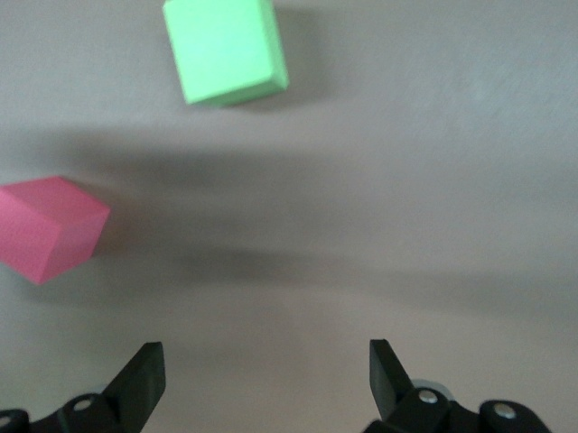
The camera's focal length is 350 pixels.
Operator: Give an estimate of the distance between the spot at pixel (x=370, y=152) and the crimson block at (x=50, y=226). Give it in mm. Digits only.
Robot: 245
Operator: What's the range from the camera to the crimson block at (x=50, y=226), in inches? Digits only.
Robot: 10.0
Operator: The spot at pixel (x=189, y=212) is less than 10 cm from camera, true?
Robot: no
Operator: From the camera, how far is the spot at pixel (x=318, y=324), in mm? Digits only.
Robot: 310
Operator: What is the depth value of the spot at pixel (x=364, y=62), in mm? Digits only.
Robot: 253
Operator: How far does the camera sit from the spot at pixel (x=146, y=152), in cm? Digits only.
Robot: 30.0
